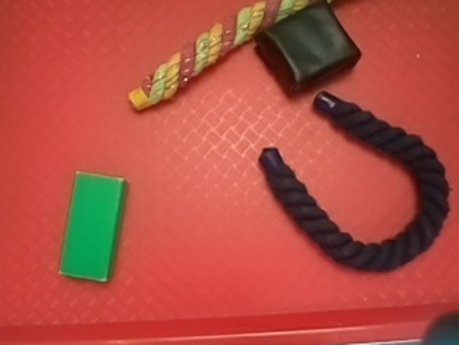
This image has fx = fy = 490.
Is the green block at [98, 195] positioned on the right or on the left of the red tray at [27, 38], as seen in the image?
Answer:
right
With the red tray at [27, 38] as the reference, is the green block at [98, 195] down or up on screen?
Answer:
down
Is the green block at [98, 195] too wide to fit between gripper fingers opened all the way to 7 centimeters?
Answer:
no
